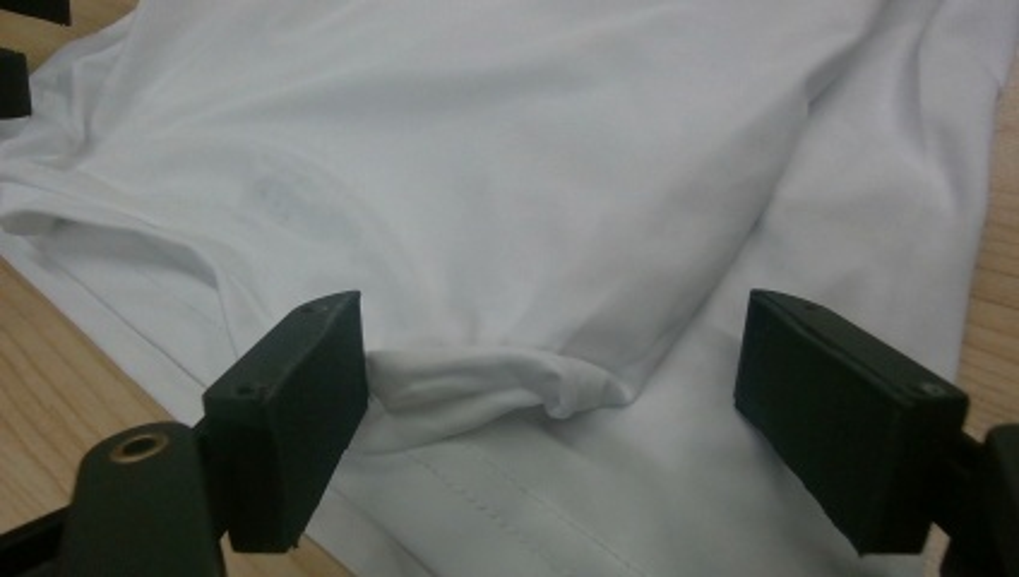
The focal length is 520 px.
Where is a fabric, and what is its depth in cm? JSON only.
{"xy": [282, 191], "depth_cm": 15.3}
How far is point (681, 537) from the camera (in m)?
0.080
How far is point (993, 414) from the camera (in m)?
0.093
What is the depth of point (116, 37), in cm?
22.7
